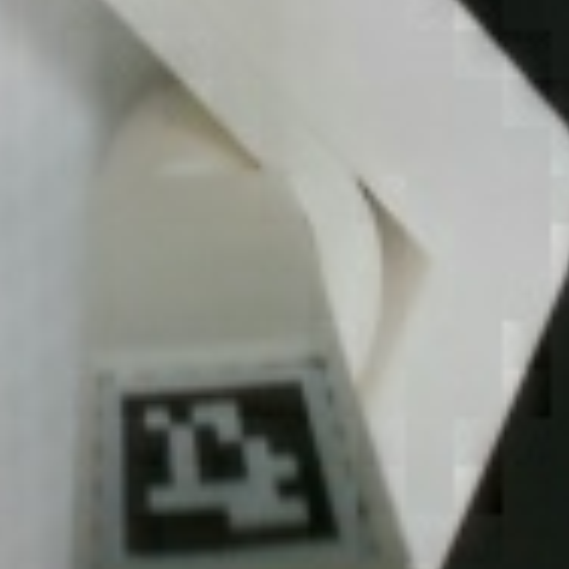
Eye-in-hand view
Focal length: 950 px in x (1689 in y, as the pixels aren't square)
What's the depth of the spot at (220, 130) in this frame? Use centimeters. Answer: About 15.8 cm
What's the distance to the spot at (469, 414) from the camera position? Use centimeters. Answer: About 16.1 cm
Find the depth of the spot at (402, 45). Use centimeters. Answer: About 14.7 cm
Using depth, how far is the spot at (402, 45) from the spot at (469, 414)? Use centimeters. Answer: About 3.7 cm
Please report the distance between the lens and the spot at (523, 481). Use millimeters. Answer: About 197 mm
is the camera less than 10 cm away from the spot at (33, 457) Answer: No
